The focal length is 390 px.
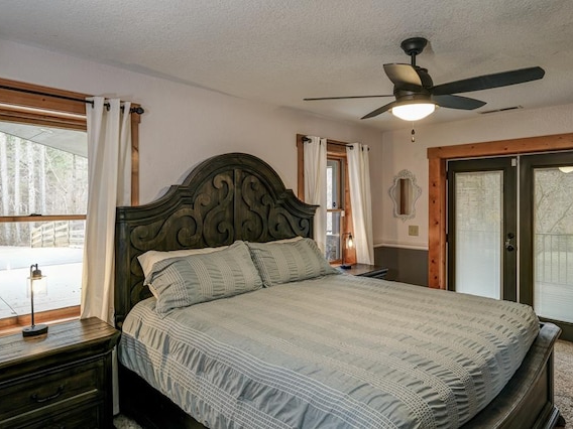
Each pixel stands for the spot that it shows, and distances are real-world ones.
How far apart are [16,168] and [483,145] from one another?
4.43m

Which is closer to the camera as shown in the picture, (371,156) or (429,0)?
(429,0)

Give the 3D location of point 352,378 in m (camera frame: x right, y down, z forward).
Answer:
(0.25, 0.63, 1.48)

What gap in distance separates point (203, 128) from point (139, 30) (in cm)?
118

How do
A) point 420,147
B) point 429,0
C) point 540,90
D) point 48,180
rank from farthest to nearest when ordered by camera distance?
point 420,147, point 540,90, point 48,180, point 429,0

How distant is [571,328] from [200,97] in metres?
4.35

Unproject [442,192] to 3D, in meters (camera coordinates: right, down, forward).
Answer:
(1.92, -0.27, 4.78)

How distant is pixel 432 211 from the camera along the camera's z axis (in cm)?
481

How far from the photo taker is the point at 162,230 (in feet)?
9.71

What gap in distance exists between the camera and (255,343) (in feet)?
6.15

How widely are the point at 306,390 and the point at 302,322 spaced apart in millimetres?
677

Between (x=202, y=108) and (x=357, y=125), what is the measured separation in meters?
2.20

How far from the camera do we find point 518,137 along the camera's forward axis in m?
4.17

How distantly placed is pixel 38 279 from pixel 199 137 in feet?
5.30

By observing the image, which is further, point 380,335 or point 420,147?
point 420,147

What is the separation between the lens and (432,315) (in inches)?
89.7

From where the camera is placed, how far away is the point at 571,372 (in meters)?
3.31

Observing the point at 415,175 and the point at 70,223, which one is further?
the point at 415,175

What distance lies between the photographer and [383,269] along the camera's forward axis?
437cm

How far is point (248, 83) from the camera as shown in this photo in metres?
3.14

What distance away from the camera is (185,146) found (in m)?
3.23

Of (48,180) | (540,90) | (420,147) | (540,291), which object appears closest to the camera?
(48,180)

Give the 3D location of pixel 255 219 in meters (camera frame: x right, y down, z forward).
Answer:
(-0.28, 0.04, 3.58)
